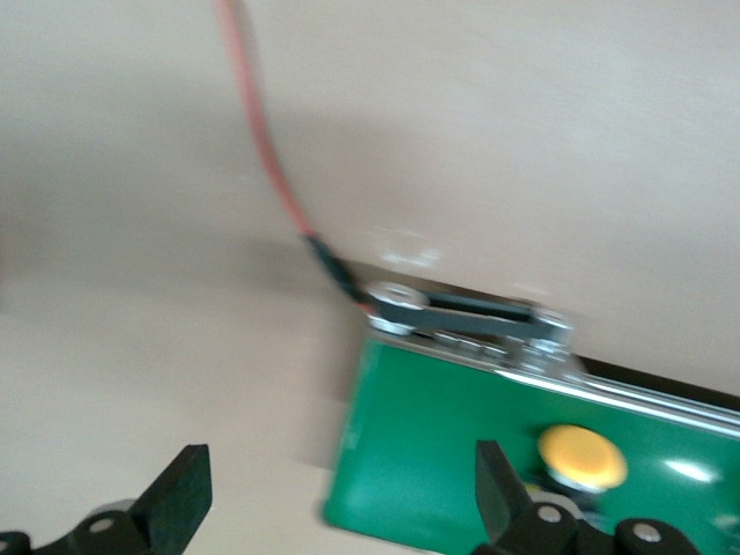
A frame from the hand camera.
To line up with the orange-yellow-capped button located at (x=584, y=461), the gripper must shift right.
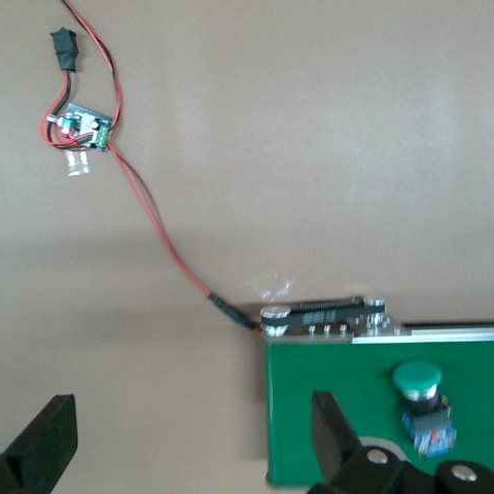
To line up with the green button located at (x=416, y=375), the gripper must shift right.
